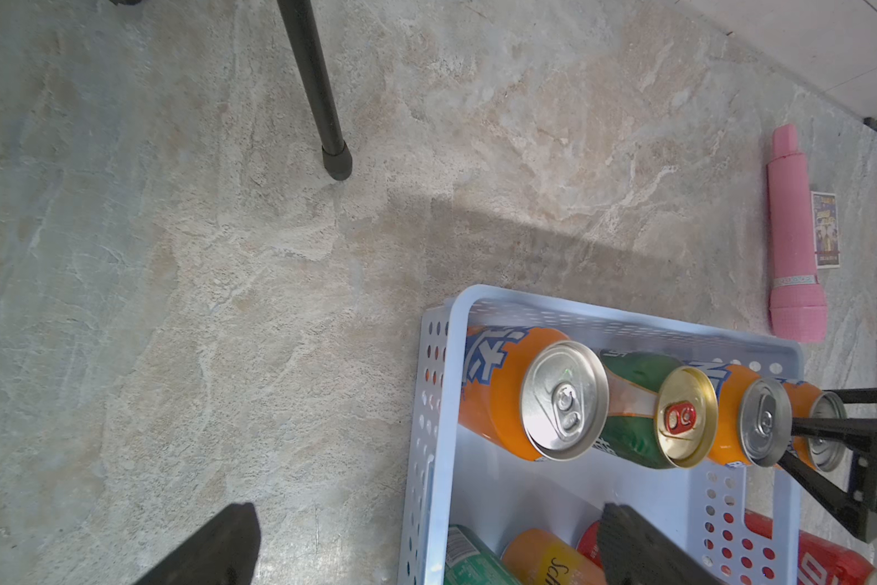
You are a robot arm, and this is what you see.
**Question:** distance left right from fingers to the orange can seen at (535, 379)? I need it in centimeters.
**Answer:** About 4.9 cm to the right, I think.

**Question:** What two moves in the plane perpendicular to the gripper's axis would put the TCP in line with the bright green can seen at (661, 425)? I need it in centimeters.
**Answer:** It's 12.7 cm to the right and 5.7 cm down in the gripper's frame.

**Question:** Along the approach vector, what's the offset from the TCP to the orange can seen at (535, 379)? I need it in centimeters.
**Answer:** About 7.8 cm, forward only.

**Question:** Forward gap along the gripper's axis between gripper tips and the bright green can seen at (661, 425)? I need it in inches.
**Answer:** Approximately 3.6 in.

